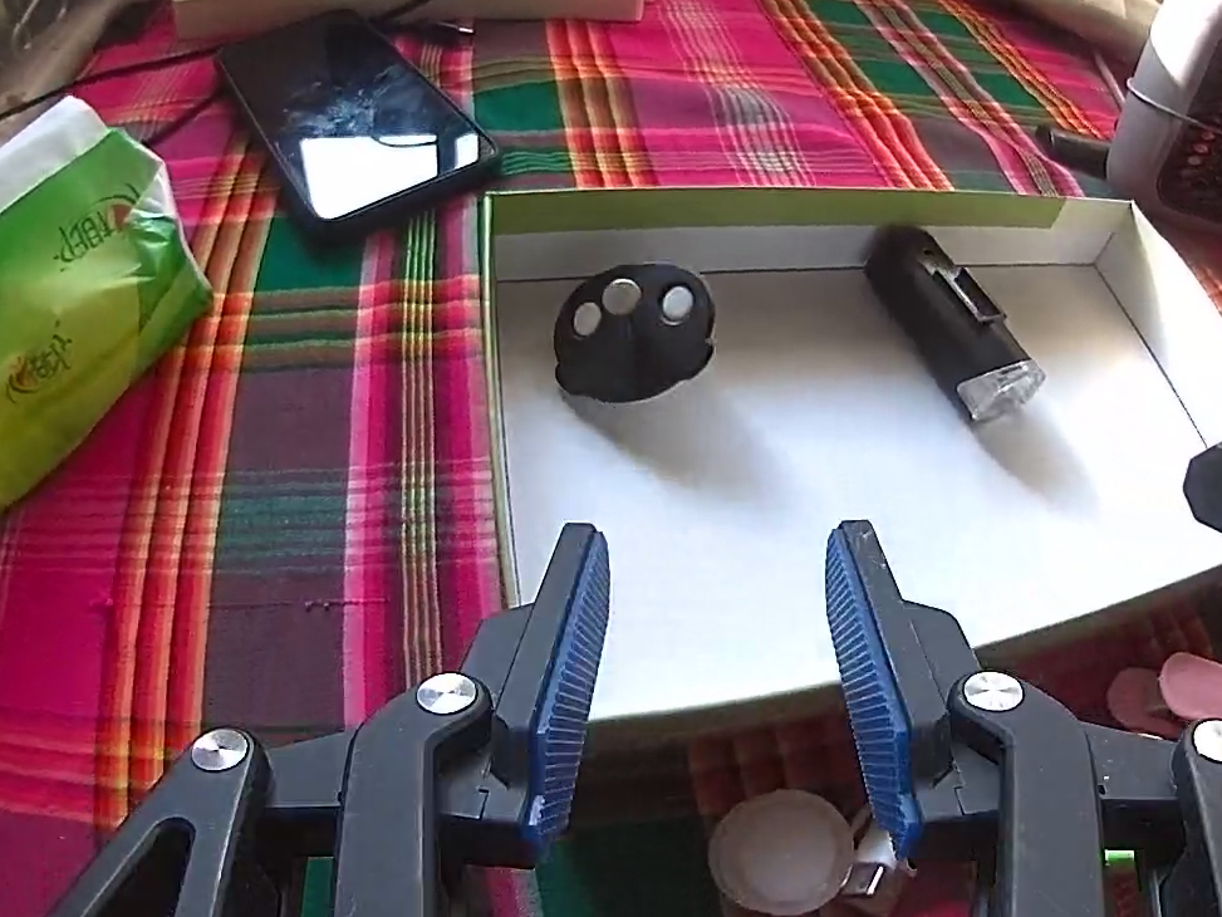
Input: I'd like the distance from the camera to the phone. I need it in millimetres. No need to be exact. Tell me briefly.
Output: 263 mm or so.
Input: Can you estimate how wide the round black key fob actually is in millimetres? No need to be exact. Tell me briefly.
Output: About 43 mm.
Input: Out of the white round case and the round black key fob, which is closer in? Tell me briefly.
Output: The white round case is closest.
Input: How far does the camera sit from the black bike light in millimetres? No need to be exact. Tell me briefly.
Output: Estimated at 230 mm.
